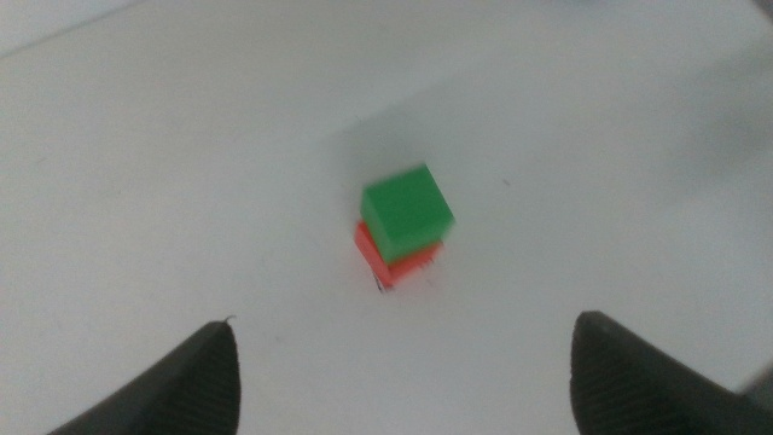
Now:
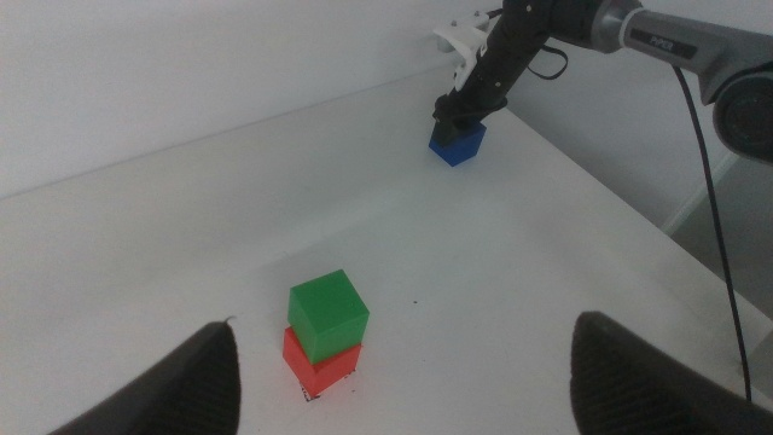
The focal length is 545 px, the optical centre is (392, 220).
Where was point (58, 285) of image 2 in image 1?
[116, 154]
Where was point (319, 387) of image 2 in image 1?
[393, 279]
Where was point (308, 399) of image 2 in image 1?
[382, 289]
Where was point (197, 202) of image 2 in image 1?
[255, 54]
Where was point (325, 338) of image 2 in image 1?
[401, 245]
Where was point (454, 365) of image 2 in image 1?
[544, 258]
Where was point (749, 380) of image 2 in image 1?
out of view
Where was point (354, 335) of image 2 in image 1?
[434, 237]
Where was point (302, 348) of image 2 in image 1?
[376, 247]
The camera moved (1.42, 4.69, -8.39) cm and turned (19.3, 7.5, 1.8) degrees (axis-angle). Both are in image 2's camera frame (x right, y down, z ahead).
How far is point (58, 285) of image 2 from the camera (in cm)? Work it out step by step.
In image 1: (116, 154)
Lens distortion: small
Corrected for the turn = (116, 154) rotated by (-19.3, -7.5, -1.8) degrees = (13, 353)
Parallax in y = 353 - 285 = 68 px
Pixels from centre = 353 - 220 = 133 px
Depth = (focal length * move down - pixels from centre * move ahead) / parallax = (545 * 4.69 - 133 * (-8.39)) / 68 = (2556.05 - (-1115.87)) / 68 = 3671.92 / 68 = 54.0 cm
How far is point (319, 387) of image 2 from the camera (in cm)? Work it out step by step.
In image 1: (393, 279)
Lens distortion: small
Corrected for the turn = (393, 279) rotated by (-19.3, -7.5, -1.8) degrees = (322, 483)
Parallax in y = 483 - 387 = 96 px
Pixels from centre = 483 - 220 = 263 px
Depth = (focal length * move down - pixels from centre * move ahead) / parallax = (545 * 4.69 - 263 * (-8.39)) / 96 = (2556.05 - (-2206.57)) / 96 = 4762.62 / 96 = 49.6 cm
